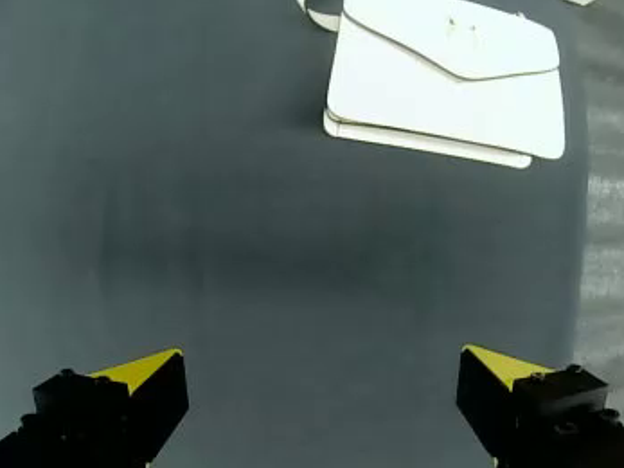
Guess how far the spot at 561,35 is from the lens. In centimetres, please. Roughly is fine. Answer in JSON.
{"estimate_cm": 31}
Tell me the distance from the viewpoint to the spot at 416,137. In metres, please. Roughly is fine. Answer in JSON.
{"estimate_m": 0.30}
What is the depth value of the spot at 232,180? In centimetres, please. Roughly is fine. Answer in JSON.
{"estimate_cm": 32}
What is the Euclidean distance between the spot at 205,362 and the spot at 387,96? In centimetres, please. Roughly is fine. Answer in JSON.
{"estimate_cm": 28}
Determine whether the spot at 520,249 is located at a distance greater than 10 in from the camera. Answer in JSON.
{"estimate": true}
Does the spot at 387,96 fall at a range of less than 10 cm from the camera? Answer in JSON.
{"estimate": false}
